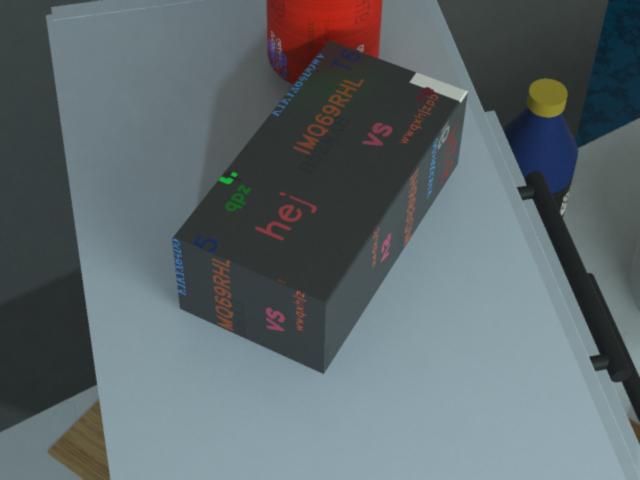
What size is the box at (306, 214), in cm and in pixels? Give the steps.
Actual size ≈ 15.2 cm
Opposite edges: (232, 331), (400, 67)
Apparent size = √((400 - 232)² + (331 - 67)²) = 313 px
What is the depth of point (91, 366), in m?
1.542
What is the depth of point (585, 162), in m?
1.265
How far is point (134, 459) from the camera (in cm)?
55.3
